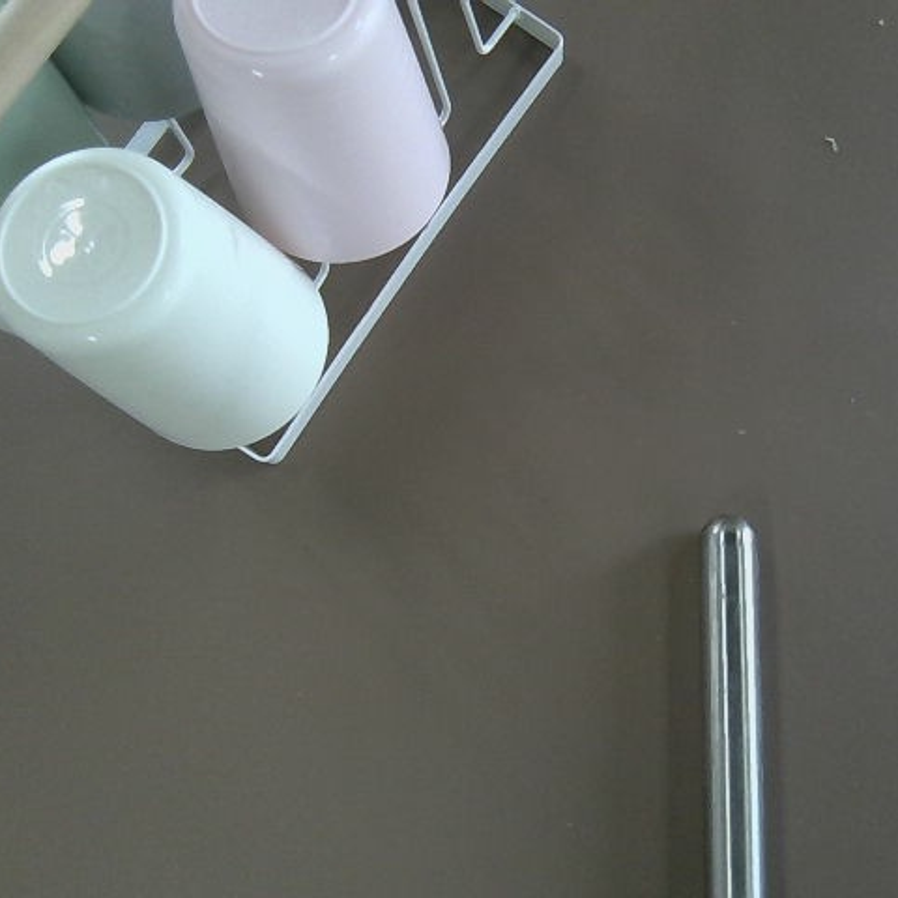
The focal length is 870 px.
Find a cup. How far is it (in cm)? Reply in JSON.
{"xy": [313, 88], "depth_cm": 25.4}
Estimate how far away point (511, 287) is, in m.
0.41
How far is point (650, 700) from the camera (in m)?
0.39
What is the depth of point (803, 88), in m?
0.42
